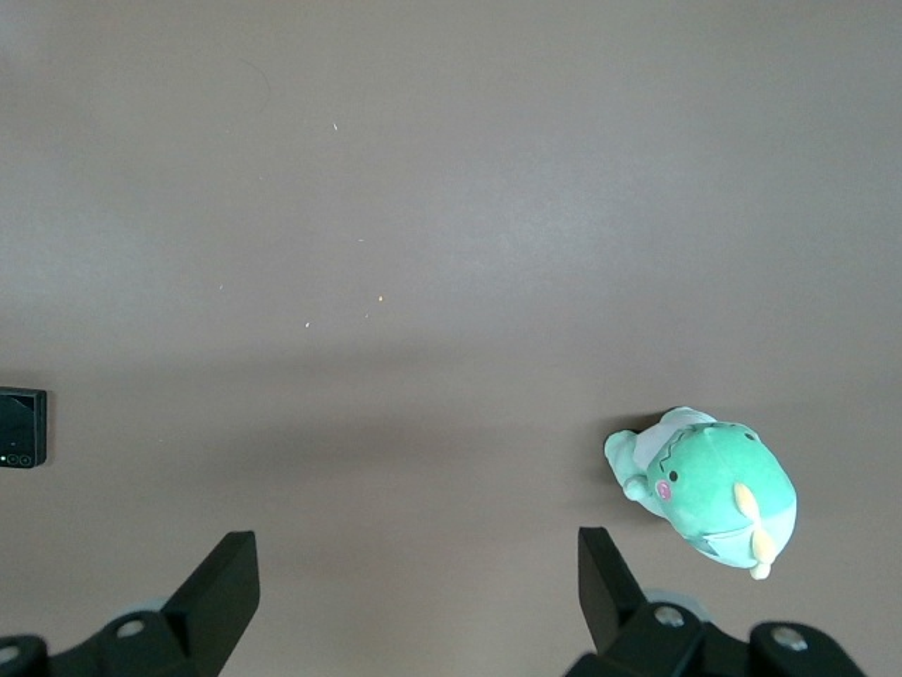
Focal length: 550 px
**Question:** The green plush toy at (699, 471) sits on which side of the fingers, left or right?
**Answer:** Right

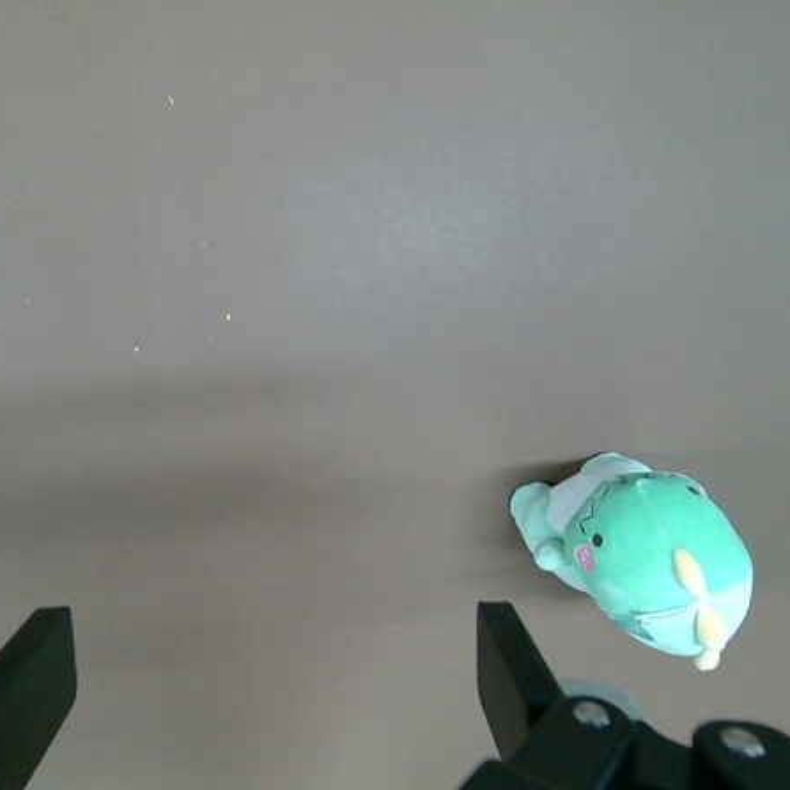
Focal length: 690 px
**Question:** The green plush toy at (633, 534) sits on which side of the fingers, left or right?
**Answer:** Right

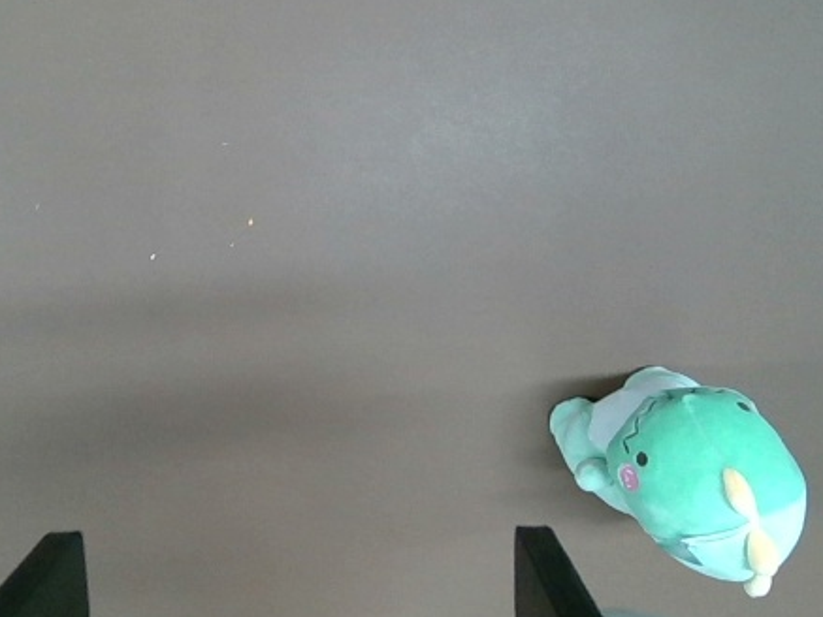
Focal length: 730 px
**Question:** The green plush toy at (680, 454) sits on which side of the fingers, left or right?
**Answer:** Right

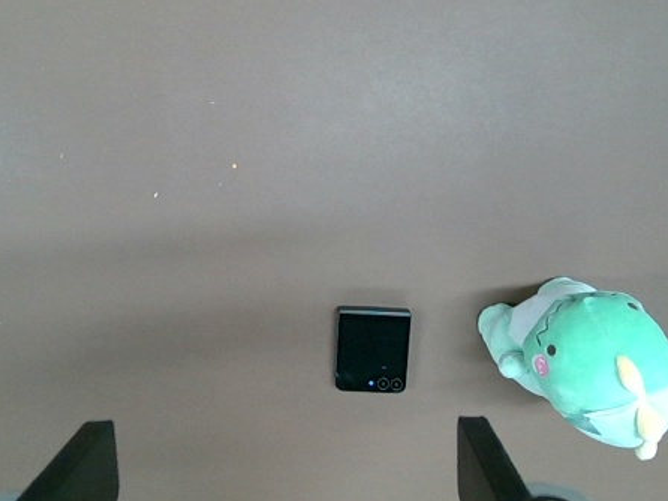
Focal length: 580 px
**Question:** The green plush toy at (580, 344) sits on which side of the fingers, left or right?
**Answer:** Right

